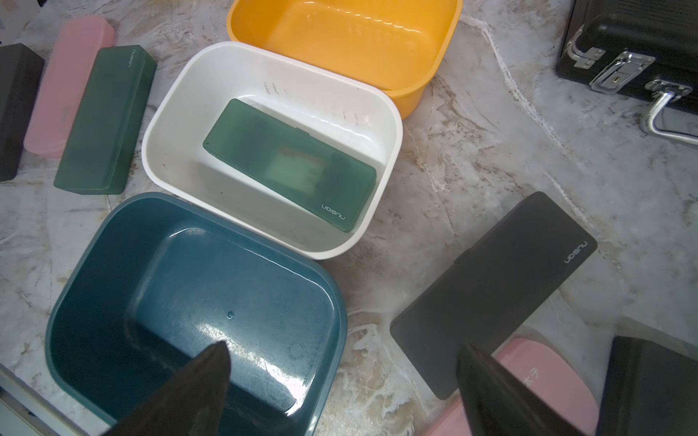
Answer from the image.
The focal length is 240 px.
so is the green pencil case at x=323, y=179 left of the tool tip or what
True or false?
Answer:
true
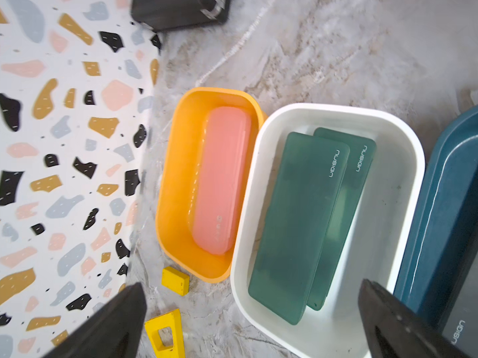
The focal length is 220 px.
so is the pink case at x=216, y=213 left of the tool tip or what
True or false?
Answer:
true
